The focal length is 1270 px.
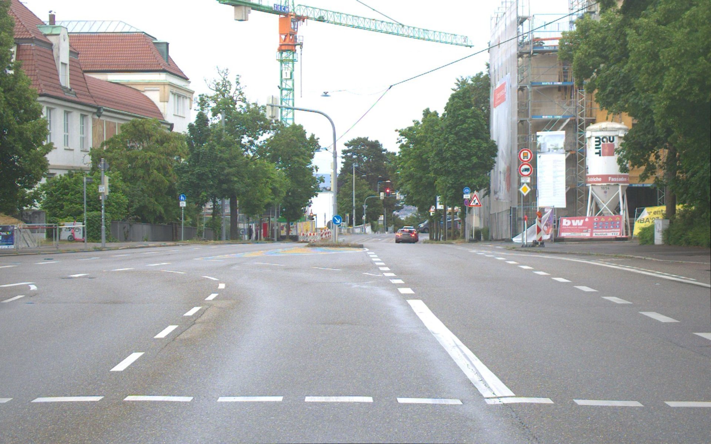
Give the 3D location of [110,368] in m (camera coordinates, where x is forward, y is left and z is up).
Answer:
(11.94, 2.28, -1.41)

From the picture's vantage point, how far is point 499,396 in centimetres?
1021

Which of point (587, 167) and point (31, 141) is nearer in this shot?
point (31, 141)

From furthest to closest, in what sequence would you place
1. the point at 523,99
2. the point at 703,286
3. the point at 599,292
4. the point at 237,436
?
the point at 523,99 → the point at 703,286 → the point at 599,292 → the point at 237,436

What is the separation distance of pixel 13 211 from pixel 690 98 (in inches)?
1188

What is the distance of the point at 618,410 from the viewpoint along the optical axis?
9.58 m

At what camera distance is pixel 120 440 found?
8.07 metres

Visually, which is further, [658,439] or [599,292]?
[599,292]

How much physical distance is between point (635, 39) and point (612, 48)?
626 centimetres

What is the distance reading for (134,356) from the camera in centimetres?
1278

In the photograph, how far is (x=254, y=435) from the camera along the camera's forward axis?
8.23 meters

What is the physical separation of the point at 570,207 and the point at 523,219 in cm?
545

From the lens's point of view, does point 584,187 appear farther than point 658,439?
Yes

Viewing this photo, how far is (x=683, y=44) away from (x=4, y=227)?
82.8 feet

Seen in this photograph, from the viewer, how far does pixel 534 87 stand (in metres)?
77.9

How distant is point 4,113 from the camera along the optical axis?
57582 mm

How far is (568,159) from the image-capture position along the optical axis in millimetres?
71857

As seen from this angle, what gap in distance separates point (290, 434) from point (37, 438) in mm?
1623

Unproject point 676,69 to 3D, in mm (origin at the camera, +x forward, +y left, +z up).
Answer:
(39904, -10164, 4628)

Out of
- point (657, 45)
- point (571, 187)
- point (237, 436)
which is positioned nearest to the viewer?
point (237, 436)

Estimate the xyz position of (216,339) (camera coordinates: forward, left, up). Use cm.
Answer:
(1433, 154, -137)

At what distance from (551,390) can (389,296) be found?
10.9 meters

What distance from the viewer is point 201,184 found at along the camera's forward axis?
77845 millimetres
